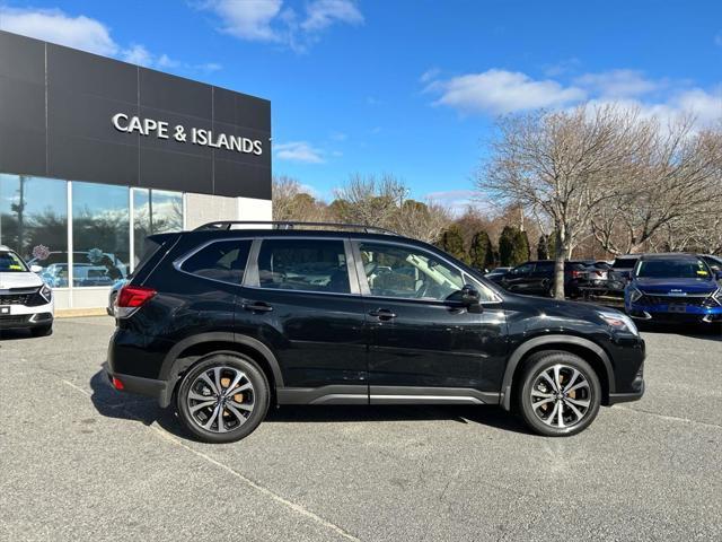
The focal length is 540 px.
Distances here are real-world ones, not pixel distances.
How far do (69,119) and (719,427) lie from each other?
51.0ft

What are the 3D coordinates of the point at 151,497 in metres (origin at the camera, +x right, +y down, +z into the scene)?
(-1.33, 1.44, 3.41)

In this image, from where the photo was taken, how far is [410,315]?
4465 millimetres

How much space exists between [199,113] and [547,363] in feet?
50.2

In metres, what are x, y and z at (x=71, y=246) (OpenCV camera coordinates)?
(-7.98, -0.67, 14.78)

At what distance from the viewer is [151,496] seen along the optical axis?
343 centimetres

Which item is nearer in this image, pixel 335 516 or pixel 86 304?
pixel 335 516

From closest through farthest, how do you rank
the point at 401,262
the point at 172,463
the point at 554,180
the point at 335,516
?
the point at 335,516 < the point at 172,463 < the point at 401,262 < the point at 554,180

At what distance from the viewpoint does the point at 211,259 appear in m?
4.59

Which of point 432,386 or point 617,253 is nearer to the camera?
point 432,386

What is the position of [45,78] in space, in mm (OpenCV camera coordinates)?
(-8188, -4995, 13914)

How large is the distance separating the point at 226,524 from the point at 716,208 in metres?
23.0

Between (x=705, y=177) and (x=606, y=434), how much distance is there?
19.7 metres

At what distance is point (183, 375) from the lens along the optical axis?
4.42 metres

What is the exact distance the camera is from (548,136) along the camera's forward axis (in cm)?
1766

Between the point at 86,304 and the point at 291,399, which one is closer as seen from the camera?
the point at 291,399

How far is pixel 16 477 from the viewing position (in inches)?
144

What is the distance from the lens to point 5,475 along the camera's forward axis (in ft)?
12.1

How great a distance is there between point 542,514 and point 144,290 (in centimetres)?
338

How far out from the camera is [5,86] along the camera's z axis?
13.3 metres

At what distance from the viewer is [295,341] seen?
4379 mm

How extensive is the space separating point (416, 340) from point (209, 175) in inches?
575

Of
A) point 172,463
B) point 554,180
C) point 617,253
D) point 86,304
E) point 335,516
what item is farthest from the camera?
point 617,253
